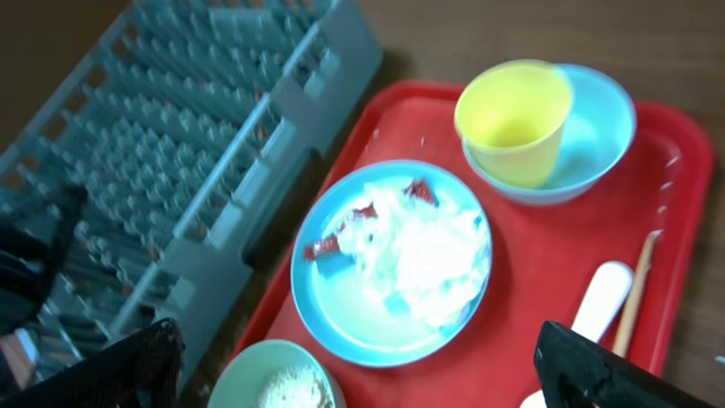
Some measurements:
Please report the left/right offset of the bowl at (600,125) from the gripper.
right 193 mm
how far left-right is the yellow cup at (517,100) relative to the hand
right 119 mm
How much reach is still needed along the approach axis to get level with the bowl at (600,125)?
222 mm
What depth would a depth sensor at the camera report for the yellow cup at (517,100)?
278 mm
